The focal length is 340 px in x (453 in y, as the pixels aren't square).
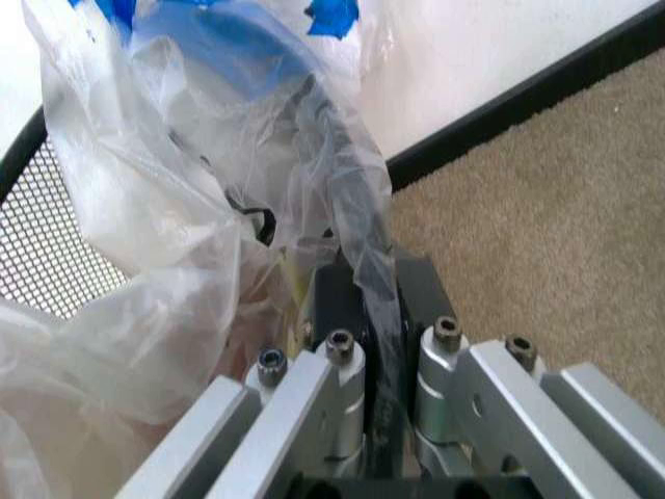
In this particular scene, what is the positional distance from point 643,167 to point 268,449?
1.651 ft

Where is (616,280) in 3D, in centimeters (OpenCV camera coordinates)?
(30.5, 2.1, 35.4)

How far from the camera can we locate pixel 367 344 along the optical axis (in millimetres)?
95

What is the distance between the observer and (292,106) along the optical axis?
122 mm

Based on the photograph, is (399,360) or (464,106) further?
(464,106)

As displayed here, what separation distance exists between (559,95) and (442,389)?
0.501 meters

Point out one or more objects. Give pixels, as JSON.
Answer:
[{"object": "garbage bag", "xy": [209, 156]}]

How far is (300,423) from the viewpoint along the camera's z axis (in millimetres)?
64

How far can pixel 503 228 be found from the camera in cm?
43.5

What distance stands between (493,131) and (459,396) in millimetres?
473

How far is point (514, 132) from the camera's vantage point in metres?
0.476

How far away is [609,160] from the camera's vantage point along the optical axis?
404mm

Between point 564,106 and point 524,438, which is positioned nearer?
point 524,438

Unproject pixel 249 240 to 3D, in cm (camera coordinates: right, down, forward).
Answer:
(-3.3, -0.4, 14.1)

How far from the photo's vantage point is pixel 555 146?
443 mm

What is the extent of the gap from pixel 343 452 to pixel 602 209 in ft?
1.440

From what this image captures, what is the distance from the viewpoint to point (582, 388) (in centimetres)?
6.9
